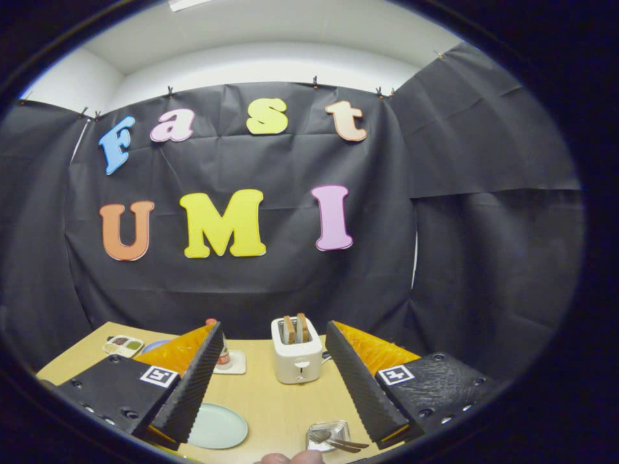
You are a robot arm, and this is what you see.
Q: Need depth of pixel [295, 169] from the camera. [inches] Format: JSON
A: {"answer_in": 34.5}
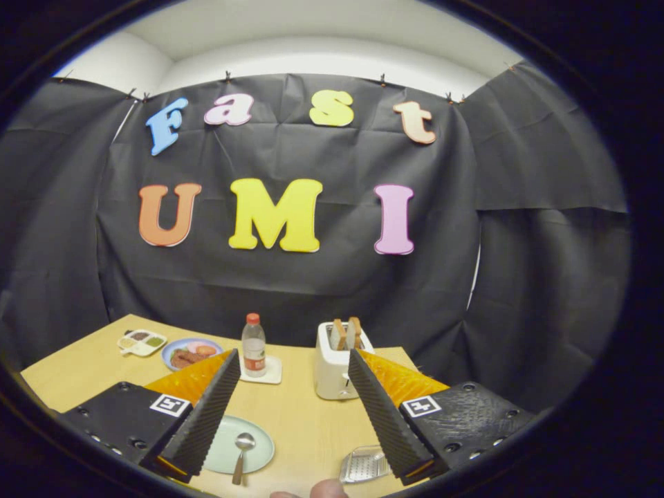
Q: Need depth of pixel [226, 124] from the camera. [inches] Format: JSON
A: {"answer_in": 29.9}
